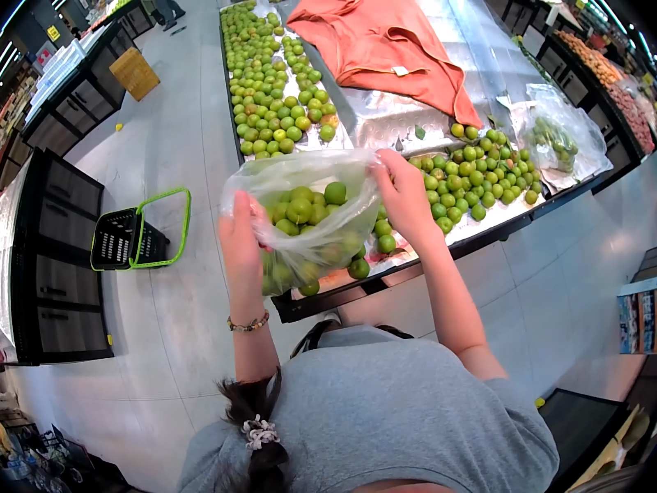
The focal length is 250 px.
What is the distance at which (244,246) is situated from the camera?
0.267 m

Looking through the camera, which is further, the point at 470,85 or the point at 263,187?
the point at 470,85

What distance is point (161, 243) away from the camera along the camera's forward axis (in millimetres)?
1463

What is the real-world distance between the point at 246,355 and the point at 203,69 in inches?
122.65

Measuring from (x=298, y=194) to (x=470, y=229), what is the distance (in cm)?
40.2

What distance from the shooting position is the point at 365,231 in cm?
39.6

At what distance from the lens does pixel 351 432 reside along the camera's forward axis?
0.169 metres

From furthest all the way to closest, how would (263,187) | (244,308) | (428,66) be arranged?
(428,66)
(263,187)
(244,308)

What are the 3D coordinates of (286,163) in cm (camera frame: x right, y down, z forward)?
(-5.4, -10.7, 31.2)

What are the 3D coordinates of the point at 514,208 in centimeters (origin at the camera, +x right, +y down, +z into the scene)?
(50.4, -10.2, 54.3)

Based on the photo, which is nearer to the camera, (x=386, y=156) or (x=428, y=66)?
(x=386, y=156)

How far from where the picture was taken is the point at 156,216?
5.741ft

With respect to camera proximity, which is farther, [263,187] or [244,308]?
[263,187]

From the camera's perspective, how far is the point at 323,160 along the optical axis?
12.08 inches

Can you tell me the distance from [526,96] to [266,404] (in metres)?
1.062

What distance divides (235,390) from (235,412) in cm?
2.2

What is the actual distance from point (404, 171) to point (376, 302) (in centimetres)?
127.9

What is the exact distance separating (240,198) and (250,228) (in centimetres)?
3.6

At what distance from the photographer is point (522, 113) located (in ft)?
1.829

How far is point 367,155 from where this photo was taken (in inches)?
11.41

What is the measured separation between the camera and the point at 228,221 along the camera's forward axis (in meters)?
0.266

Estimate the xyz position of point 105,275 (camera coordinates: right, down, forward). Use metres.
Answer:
(-1.923, 0.251, 1.538)

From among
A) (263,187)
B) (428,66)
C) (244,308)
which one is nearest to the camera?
(244,308)
